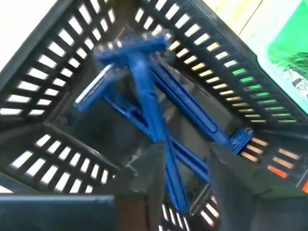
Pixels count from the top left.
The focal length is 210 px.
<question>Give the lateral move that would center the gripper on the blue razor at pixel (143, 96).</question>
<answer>left: 2.3 centimetres</answer>
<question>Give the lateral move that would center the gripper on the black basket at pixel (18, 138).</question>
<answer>left: 8.3 centimetres</answer>
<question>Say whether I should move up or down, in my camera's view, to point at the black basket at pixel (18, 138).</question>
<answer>up</answer>
